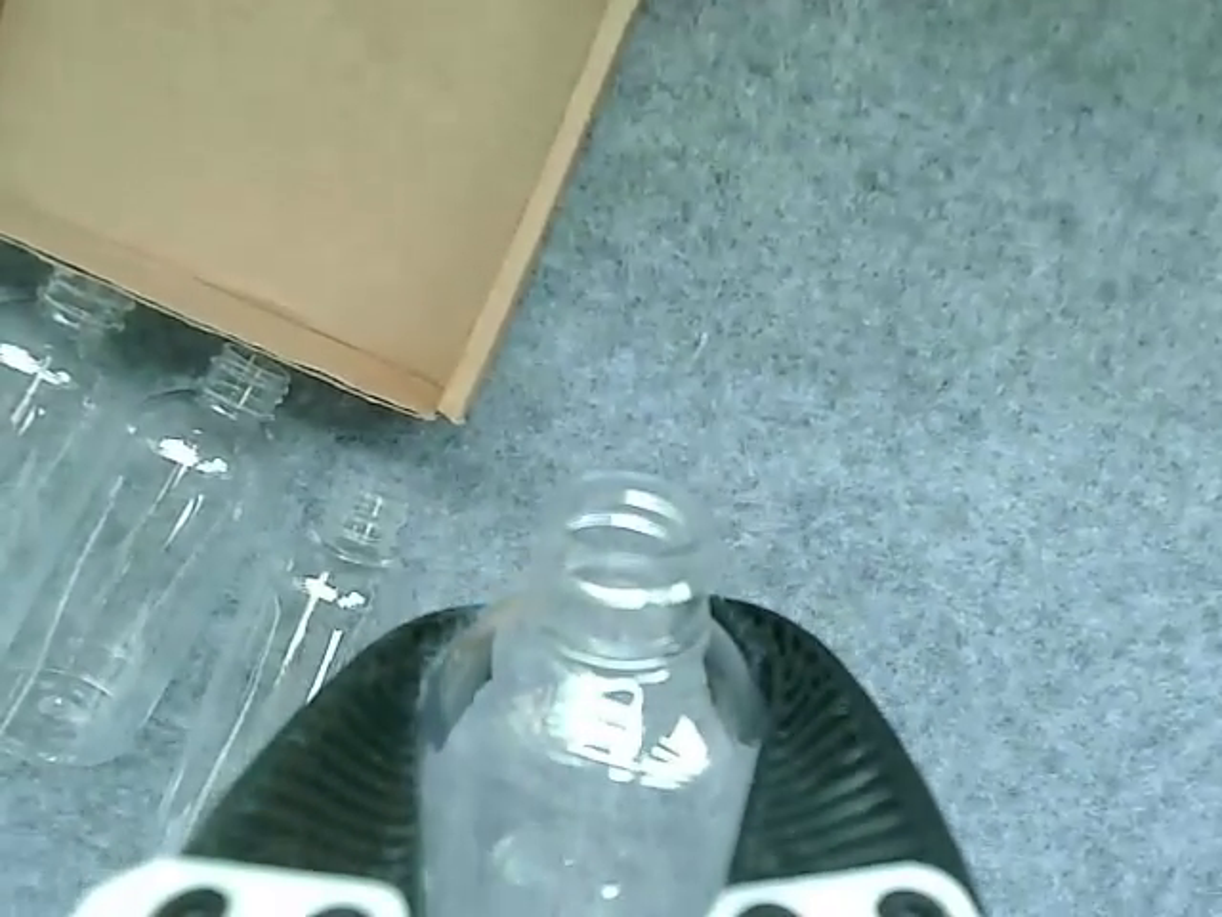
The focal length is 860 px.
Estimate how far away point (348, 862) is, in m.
0.078
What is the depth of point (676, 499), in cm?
24.6
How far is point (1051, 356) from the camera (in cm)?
24.4
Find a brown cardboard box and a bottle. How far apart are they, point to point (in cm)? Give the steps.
Brown cardboard box: pixel (325, 180), depth ≈ 22.8 cm
Bottle: pixel (117, 593), depth ≈ 24.4 cm
Offset across the image ≈ 12.9 cm
Depth offset = 24.4 − 22.8 = 1.6 cm
Total distance = √(offset across the image² + depth offset²) = √(12.9² + 1.6²) = 13.0 cm
